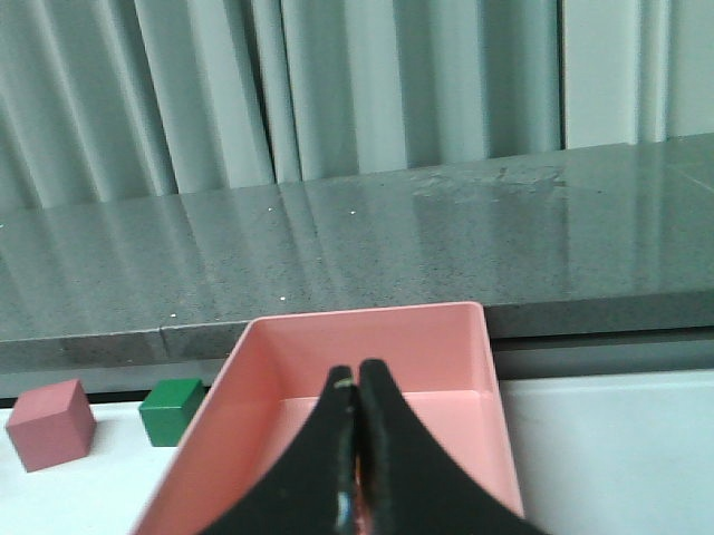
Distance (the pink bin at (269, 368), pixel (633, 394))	0.367 m
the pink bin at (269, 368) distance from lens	0.588 m
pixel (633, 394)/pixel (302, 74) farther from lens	pixel (302, 74)
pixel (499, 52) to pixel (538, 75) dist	0.088 m
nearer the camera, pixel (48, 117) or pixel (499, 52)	pixel (499, 52)
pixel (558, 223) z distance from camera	0.745 m
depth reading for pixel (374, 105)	1.144 m
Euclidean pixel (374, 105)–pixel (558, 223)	0.534 m
